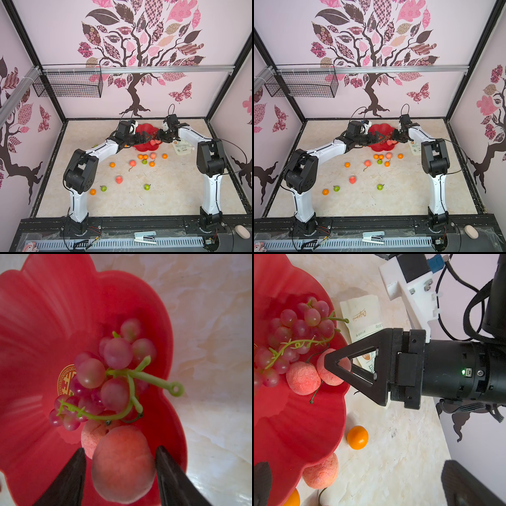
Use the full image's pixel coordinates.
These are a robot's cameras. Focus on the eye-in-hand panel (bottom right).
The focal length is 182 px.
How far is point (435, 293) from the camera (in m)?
0.191
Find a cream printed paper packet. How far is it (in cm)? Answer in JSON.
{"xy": [359, 318], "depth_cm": 34.5}
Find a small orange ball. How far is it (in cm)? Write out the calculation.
Pixel: (358, 437)
Edge pixels: (350, 445), (365, 429)
Size in the image = sqrt((365 - 350)**2 + (445 - 429)**2) = 22 px
True size ~ 3.2 cm
Distance = focal length * true size / size in the image = 182 * 3.2 / 22 = 26.5 cm
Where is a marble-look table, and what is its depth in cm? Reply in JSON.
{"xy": [387, 467], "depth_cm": 34.1}
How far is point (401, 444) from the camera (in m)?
0.391
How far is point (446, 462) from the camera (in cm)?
9.2
